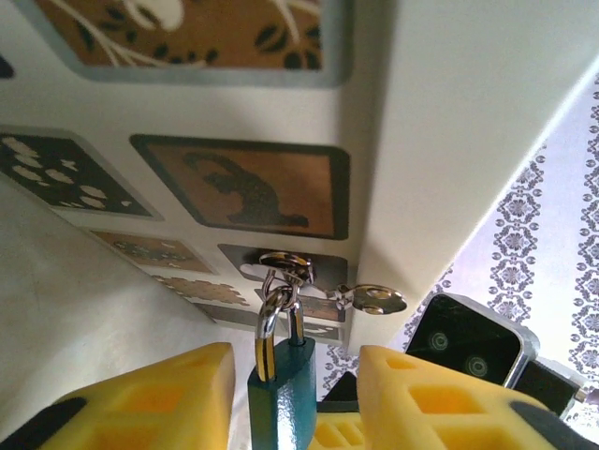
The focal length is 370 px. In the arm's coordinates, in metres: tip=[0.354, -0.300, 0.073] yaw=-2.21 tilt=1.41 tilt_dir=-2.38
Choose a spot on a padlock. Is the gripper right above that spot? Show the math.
Padlock: pixel (282, 383)
Where the gripper would land: (296, 362)
Gap right in the picture ~ -0.009 m
Gap up in the picture ~ 0.005 m, after correcting for the viewing angle (in raw pixels, the point is below the landing spot)
Picture right, in the arm's axes = (cos(yaw), sin(yaw)) = (cos(-2.21), sin(-2.21)) = (-0.597, -0.803)
Picture up, in the arm's axes = (-sin(yaw), cos(yaw)) = (0.803, -0.597)
Move = gap right * picture right + gap up * picture up = -0.009 * (-0.597, -0.803) + 0.005 * (0.803, -0.597) = (0.009, 0.004) m
Target = tip + move = (0.354, -0.300) + (0.009, 0.004) = (0.363, -0.296) m
Distance to move = sqrt(0.009**2 + 0.004**2) = 0.010 m
Lined up (within 0.02 m)? 0.010 < 0.02, so yes
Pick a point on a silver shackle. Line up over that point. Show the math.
Silver shackle: pixel (282, 297)
Where the gripper would land: (296, 362)
Gap right in the picture ~ 0.004 m
Gap up in the picture ~ 0.020 m
Picture right, in the arm's axes = (cos(yaw), sin(yaw)) = (cos(-2.21), sin(-2.21)) = (-0.597, -0.803)
Picture up, in the arm's axes = (-sin(yaw), cos(yaw)) = (0.803, -0.597)
Move = gap right * picture right + gap up * picture up = 0.004 * (-0.597, -0.803) + 0.020 * (0.803, -0.597) = (0.014, -0.015) m
Target = tip + move = (0.354, -0.300) + (0.014, -0.015) = (0.368, -0.315) m
Distance to move = sqrt(0.014**2 + (-0.015)**2) = 0.021 m
Lined up already (within 0.02 m)? 0.021 >= 0.02, so no
